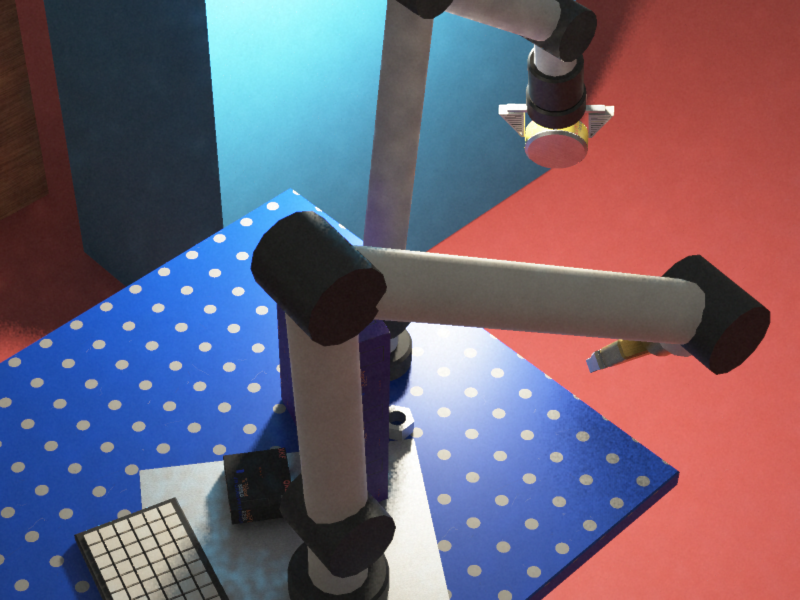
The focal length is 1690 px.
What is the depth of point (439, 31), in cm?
299.1
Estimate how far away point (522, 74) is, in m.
3.264
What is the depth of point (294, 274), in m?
1.576
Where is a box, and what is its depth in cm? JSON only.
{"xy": [256, 484], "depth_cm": 206.5}
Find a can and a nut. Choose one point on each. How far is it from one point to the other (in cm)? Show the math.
Can: pixel (556, 145), depth: about 226.9 cm
Nut: pixel (403, 418), depth: about 216.8 cm
Offset across the image: about 41.4 cm
Depth offset = 226.9 - 216.8 = 10.1 cm
Distance = sqrt(offset across the image^2 + depth offset^2) = sqrt(41.4^2 + 10.1^2) = 42.6 cm
